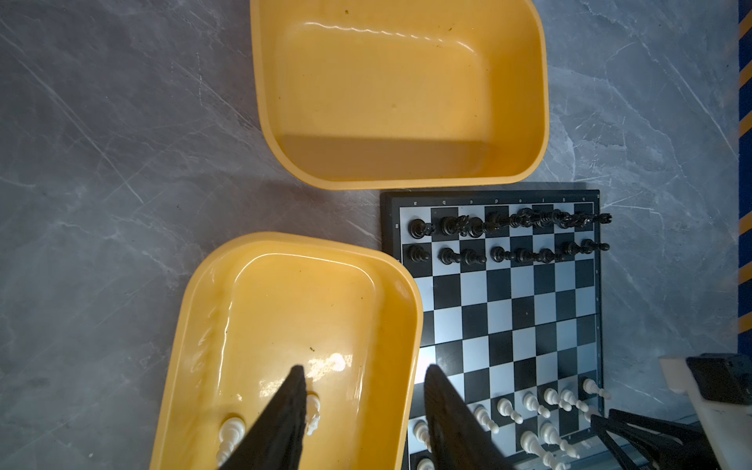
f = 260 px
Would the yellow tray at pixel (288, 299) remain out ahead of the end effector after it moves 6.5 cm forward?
yes
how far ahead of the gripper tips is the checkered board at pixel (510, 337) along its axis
Close to 0.146 m.
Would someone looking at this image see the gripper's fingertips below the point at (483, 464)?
No.
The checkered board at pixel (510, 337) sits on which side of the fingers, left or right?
The checkered board at pixel (510, 337)? right.
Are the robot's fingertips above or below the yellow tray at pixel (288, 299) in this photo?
In the photo, the robot's fingertips are below the yellow tray at pixel (288, 299).
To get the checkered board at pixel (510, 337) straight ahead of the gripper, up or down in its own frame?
You'd move down.
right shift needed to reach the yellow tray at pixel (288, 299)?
no
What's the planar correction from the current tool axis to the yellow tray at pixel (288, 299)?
Go 0.068 m to the left and 0.070 m down.
